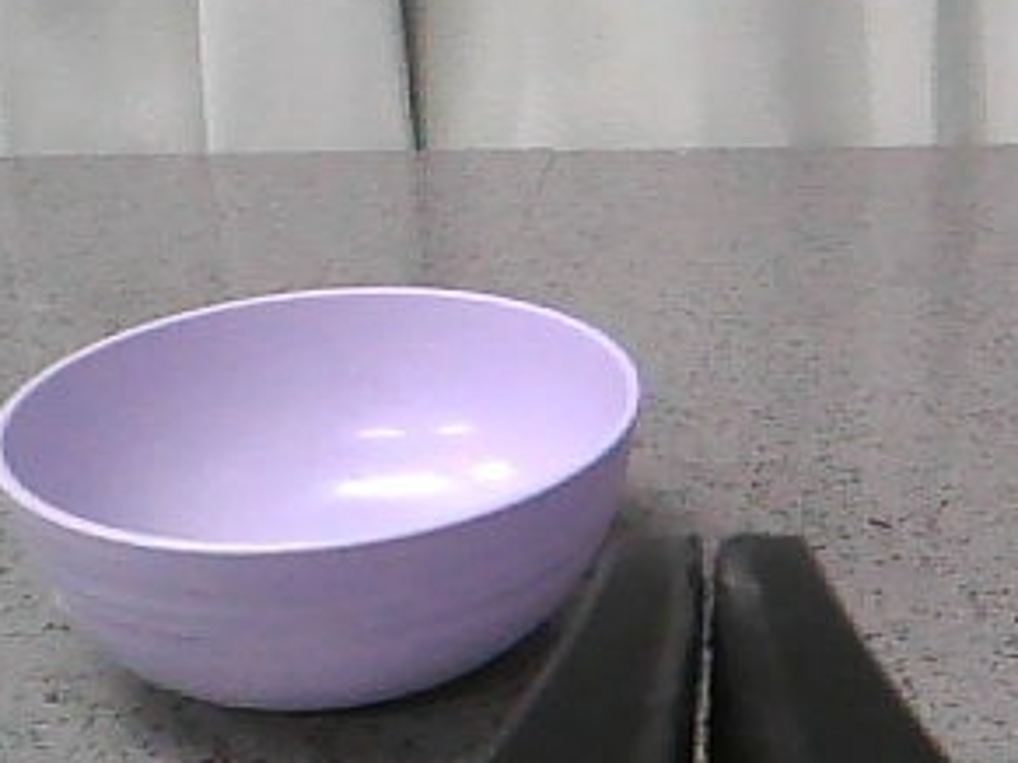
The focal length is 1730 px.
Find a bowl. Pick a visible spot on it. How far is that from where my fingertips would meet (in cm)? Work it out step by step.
Where the fingertips would meet: at (710, 675), depth ≈ 12.0 cm
Bowl: at (320, 484), depth ≈ 41.5 cm
Forward = object depth − fingertip depth = 41.5 − 12.0 = 29.5 cm
Right of the fingertips ≈ -9.3 cm
Down from the fingertips ≈ 2.8 cm
Total distance = √(forward² + right² + down²) = √(29.5² + (-9.3)² + 2.8²) = 31.1 cm
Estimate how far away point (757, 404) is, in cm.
50.8
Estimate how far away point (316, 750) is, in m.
0.346
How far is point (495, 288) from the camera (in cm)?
60.9
